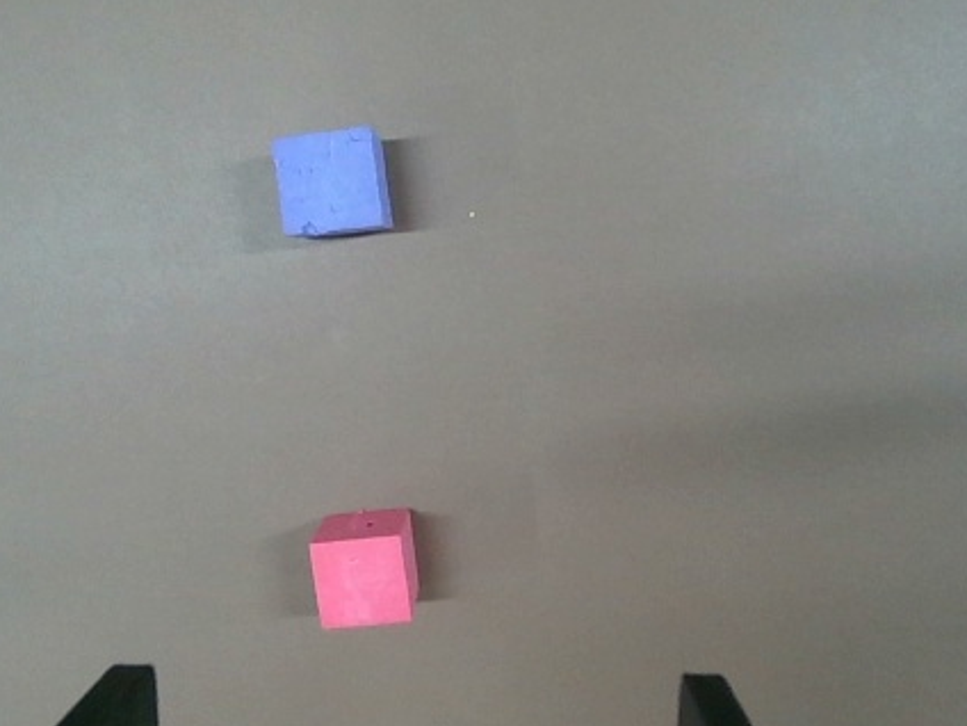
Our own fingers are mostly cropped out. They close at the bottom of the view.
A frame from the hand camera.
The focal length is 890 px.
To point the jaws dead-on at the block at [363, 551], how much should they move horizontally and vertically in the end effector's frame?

Move 6.1 centimeters to the left and 7.6 centimeters down.

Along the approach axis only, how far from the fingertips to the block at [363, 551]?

39.5 centimeters ahead.

